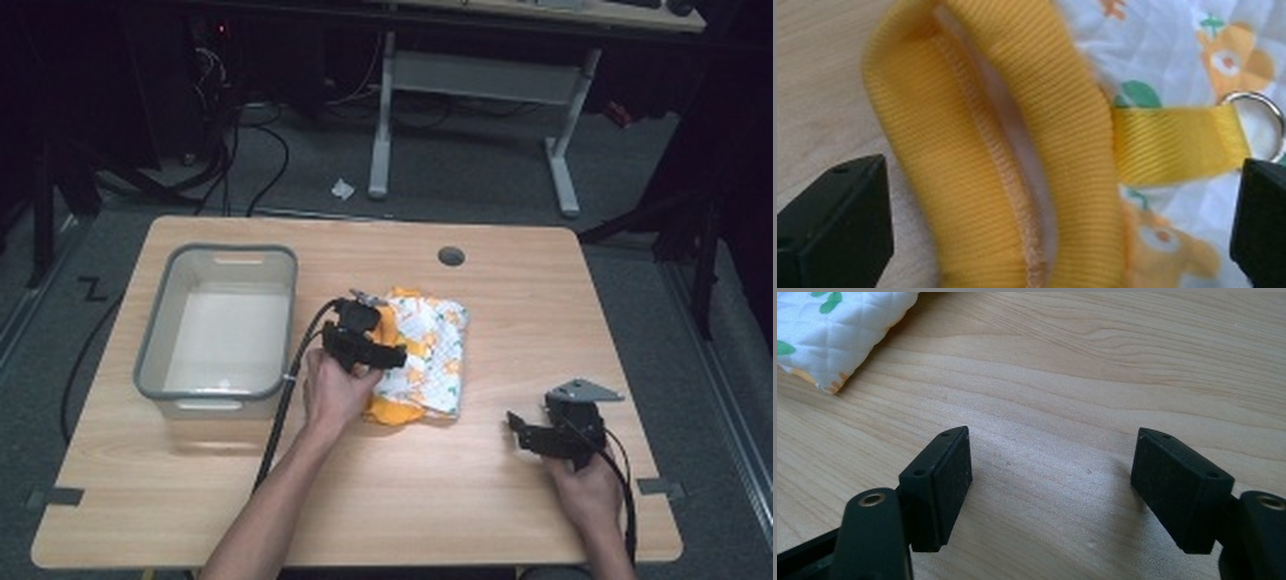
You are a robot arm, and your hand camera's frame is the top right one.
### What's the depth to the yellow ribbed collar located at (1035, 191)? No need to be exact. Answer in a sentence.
Seen from the camera, the yellow ribbed collar located at (1035, 191) lies at a depth of 119 millimeters.

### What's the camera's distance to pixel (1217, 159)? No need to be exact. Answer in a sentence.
The distance from the camera to pixel (1217, 159) is 136 millimeters.

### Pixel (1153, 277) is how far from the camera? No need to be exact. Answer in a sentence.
The depth of pixel (1153, 277) is 101 millimeters.

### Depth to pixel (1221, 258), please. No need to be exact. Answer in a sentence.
From where the picture was taken, pixel (1221, 258) is about 105 millimeters away.

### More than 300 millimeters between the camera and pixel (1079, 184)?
no

